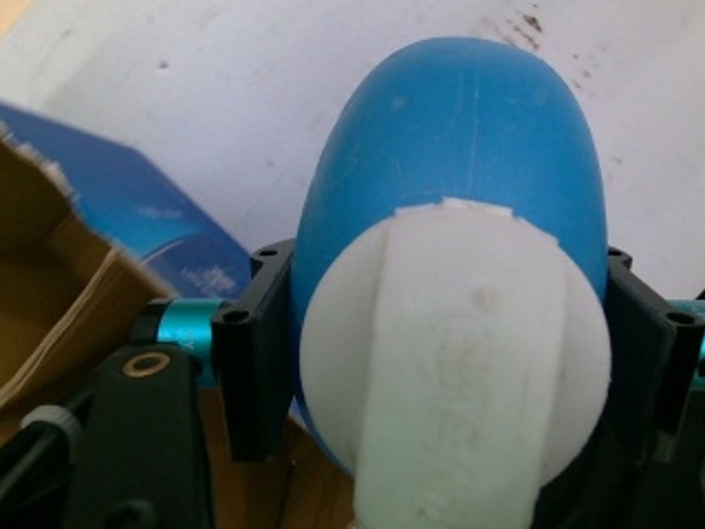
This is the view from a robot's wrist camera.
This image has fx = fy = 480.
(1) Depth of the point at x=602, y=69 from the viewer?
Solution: 33.9 cm
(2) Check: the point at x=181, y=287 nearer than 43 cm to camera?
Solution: yes
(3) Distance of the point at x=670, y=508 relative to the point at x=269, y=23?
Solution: 49.0 cm
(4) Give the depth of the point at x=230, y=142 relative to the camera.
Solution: 35.7 cm
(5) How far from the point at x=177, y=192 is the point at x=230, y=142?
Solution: 5.2 cm
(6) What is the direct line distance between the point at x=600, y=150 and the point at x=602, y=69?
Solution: 6.0 cm
